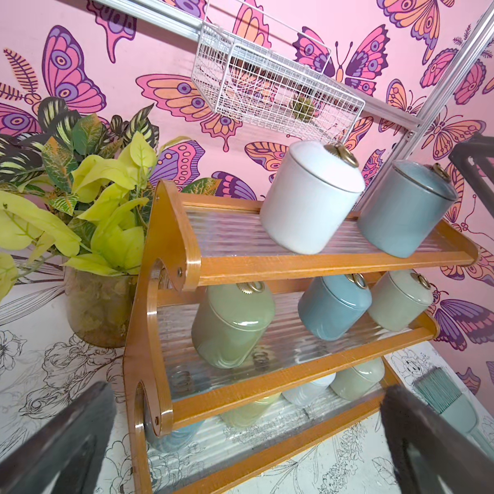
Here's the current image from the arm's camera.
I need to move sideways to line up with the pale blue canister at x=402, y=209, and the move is 16.5 centimetres to the right.
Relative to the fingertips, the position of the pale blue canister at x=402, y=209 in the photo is higher.
